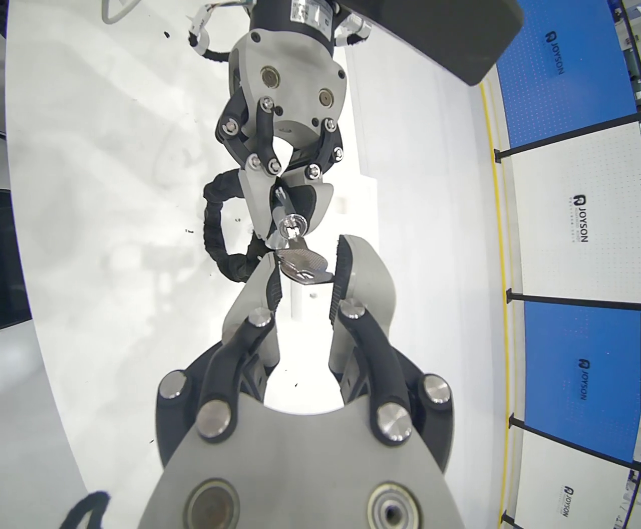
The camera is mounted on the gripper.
Depth reading at the surface at 533,447?
Answer:
2.40 m
Which of these is closer to the viewer: the surface at 147,297 or the surface at 285,290?
Answer:
the surface at 147,297
So how far away from us is the surface at 510,178 in this picture?
Answer:
2.38 m
Work out how far the surface at 552,265 is from the camera's viewpoint.
Answer:
2.24 m
Is the surface at 539,473 out past 1 m from the camera?
Answer:
yes
